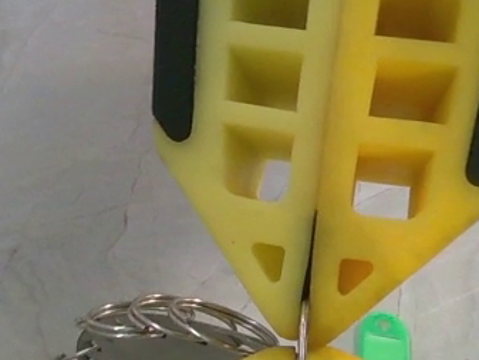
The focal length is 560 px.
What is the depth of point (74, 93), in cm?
35.5
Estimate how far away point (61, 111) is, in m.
0.343
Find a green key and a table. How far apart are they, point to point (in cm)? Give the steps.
Green key: at (381, 340), depth: about 24.3 cm
Table: at (20, 110), depth: about 34.2 cm
Gap across the image: about 23.5 cm
Depth gap = 34.2 - 24.3 = 9.9 cm
Total distance = sqrt(gap across the image^2 + depth gap^2) = sqrt(23.5^2 + 9.9^2) = 25.5 cm
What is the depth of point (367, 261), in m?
0.081
